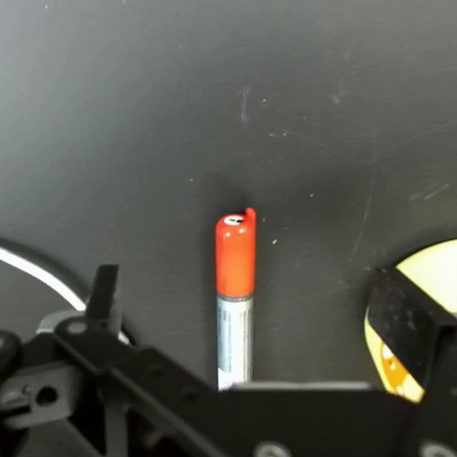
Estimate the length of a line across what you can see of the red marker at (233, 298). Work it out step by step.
Real span: about 1.7 cm
Opposite edges: (217, 298), (252, 298)
Span in the image = 252 - 217 = 35 px
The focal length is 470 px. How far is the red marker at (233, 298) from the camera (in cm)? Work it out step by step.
Distance = focal length * real span / span in the image = 470 * 1.7 / 35 = 22.8 cm
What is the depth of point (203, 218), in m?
0.223
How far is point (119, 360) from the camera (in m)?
0.096
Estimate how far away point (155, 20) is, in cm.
18.6
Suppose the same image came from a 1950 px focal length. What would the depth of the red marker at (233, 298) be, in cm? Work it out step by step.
Distance = focal length * real span / span in the image = 1950 * 1.7 / 35 = 94.7 cm
